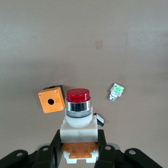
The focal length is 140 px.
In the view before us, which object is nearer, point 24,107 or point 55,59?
point 55,59

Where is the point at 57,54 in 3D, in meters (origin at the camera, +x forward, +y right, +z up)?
(0.493, -0.095, 0.106)

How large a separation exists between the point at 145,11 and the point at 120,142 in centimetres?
51.1

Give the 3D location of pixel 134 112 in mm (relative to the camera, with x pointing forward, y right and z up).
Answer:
(540, 204, -114)

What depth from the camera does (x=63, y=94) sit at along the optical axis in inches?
20.38

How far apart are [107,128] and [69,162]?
1.456ft

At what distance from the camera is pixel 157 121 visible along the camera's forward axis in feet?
1.795

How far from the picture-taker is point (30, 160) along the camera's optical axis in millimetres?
110

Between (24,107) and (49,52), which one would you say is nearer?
(49,52)

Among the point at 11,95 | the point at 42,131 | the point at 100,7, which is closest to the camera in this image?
the point at 100,7

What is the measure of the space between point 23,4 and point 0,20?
9.7cm

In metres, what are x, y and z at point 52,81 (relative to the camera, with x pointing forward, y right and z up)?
(0.520, -0.117, 0.010)

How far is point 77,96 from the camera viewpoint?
126 mm

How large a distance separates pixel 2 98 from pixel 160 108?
24.64 inches

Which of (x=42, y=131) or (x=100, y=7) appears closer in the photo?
(x=100, y=7)

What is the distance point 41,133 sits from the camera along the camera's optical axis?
58.1 centimetres

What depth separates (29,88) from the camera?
0.531 meters

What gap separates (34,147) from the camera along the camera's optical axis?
23.68 inches

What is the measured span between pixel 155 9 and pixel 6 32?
0.509 meters

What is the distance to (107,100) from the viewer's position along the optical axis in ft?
1.744

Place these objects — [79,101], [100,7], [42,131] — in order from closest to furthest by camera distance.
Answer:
[79,101] < [100,7] < [42,131]

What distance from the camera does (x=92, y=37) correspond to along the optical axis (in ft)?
1.554

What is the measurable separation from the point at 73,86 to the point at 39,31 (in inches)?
8.88
